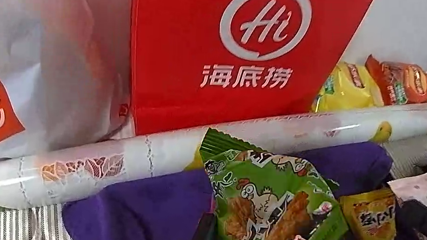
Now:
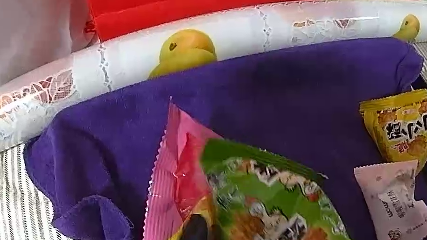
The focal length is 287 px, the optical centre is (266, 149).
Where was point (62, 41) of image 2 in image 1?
[103, 121]
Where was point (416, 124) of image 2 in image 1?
[383, 214]
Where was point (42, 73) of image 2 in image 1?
[96, 151]
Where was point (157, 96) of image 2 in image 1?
[188, 186]
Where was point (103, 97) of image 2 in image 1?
[145, 180]
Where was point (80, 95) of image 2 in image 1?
[127, 175]
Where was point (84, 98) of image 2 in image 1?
[129, 178]
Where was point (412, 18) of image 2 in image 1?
[385, 124]
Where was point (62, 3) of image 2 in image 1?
[107, 89]
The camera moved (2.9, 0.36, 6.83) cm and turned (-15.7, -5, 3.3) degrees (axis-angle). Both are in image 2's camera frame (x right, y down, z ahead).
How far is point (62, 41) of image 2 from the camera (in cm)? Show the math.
In image 1: (103, 121)
Lens distortion: too large to triangulate
Depth by eye ≈ 18.9 cm
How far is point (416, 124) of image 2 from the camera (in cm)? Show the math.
In image 1: (383, 214)
Lens distortion: too large to triangulate
Depth by eye ≈ 20.5 cm
